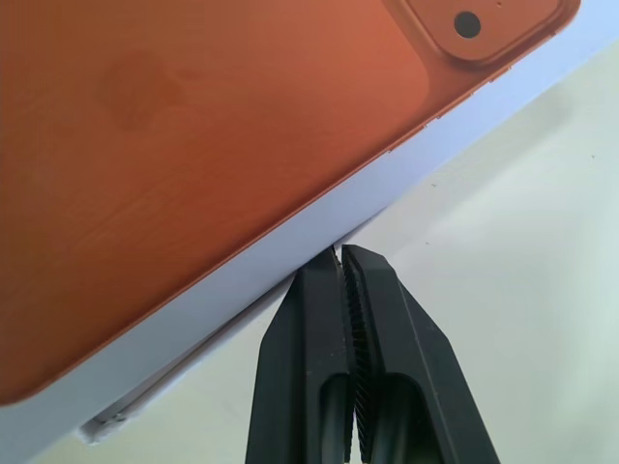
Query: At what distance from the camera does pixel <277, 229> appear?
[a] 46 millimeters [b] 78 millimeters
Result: [b] 78 millimeters
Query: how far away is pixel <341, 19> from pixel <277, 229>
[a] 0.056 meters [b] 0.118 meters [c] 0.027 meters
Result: [a] 0.056 meters
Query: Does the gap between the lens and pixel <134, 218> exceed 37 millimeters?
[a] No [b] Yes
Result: [b] Yes
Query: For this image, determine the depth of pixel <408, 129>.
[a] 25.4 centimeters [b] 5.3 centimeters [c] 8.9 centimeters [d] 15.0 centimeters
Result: [c] 8.9 centimeters
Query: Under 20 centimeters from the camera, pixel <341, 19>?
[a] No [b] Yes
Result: [b] Yes
